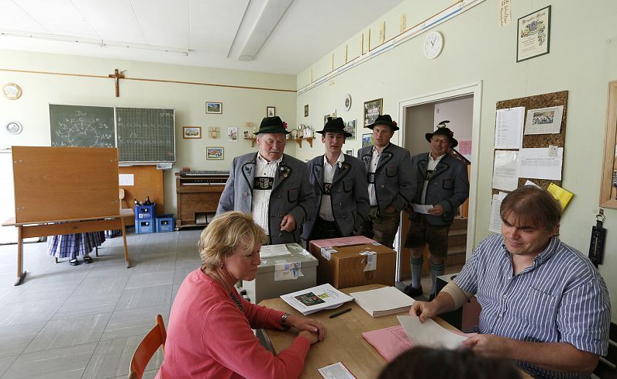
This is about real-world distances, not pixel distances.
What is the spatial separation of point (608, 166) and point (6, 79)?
7.75 meters

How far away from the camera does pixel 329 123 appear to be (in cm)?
293

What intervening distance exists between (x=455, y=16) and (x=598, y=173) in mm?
1749

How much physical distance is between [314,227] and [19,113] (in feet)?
19.0

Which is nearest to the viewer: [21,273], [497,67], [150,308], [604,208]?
[604,208]

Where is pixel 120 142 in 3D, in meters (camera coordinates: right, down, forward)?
(-3.39, -0.84, 5.98)

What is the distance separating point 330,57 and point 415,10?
7.19 ft

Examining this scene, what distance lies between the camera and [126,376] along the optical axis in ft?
7.19

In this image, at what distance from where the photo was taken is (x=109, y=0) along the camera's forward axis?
366 cm

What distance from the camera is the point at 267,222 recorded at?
2.45m

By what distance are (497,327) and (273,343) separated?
2.94 feet

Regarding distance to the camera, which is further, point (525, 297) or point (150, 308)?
point (150, 308)

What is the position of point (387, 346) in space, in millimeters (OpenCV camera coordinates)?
(276, 551, 1164)

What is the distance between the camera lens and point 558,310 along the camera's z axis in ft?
3.80

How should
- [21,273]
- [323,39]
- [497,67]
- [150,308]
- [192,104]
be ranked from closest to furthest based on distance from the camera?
1. [497,67]
2. [150,308]
3. [21,273]
4. [323,39]
5. [192,104]

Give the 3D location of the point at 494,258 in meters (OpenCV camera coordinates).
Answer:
(0.79, 0.29, 1.41)

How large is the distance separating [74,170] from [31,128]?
286 cm

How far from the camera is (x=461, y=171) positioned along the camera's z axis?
310cm

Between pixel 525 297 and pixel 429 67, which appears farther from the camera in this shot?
pixel 429 67

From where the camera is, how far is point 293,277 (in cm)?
167

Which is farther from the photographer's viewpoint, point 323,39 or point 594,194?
point 323,39

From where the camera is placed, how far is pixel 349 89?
4.85 meters

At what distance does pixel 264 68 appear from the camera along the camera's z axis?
21.4 ft
